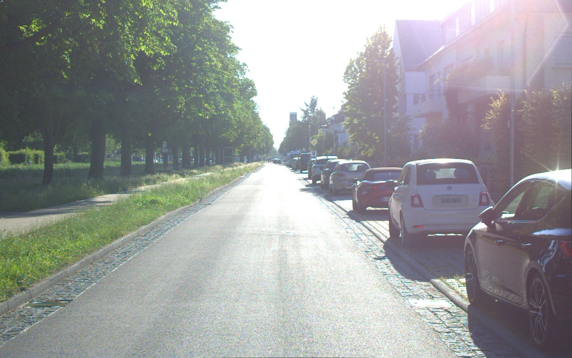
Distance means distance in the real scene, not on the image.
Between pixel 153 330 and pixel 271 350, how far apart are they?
147 cm

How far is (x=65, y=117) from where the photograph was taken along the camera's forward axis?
45.4 meters

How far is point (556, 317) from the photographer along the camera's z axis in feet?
25.3

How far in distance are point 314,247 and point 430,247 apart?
6.57 ft

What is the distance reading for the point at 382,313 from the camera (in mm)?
10423

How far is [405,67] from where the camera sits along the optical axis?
241ft

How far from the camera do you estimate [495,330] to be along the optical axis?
9498mm

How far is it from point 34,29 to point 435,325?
21.5m

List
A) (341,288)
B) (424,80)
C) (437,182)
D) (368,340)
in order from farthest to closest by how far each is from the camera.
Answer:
(424,80)
(437,182)
(341,288)
(368,340)

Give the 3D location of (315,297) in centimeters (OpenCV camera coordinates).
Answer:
(36, 138, 1162)

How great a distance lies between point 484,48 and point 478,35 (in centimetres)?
73

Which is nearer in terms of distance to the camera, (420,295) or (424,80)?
(420,295)

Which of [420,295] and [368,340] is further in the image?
[420,295]

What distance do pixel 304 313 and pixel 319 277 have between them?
10.0 feet

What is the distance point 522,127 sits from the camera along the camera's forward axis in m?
27.4

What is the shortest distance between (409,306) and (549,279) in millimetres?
3093

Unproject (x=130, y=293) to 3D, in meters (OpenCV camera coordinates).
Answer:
(-1.82, 1.39, 12.11)

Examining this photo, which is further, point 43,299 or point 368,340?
point 43,299

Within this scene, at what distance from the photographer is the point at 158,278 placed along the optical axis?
43.9 feet

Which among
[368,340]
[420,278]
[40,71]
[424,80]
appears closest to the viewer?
[368,340]

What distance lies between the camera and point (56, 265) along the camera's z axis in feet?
45.8

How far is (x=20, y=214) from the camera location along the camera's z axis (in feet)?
80.3

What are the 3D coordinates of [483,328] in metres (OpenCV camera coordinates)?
(1.90, 1.44, 9.69)
